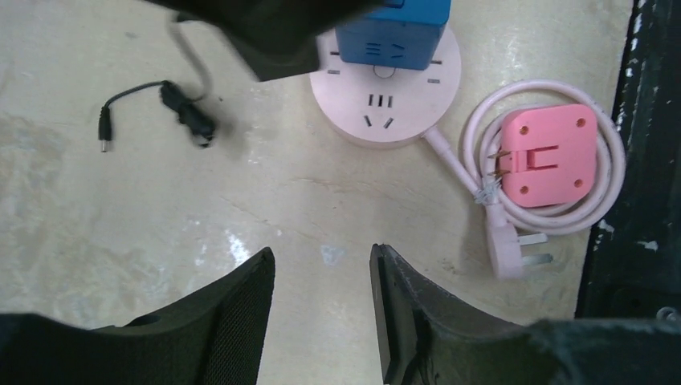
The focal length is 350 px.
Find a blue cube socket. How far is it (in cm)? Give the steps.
Location: (391, 39)
Endpoints: (336, 35), (441, 35)
Span in pixels = 441 - 336 = 105 px
Real span ~ 5.7 cm
Distance = focal length * real span / span in pixels = 350 * 5.7 / 105 = 19.0 cm
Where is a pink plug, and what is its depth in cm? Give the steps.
Location: (547, 160)
Endpoints: (548, 107), (548, 204)
Span in pixels = 204 - 107 = 97 px
Real span ~ 6.4 cm
Distance = focal length * real span / span in pixels = 350 * 6.4 / 97 = 23.1 cm
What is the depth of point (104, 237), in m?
0.269
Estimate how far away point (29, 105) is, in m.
0.276
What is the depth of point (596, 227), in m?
0.244
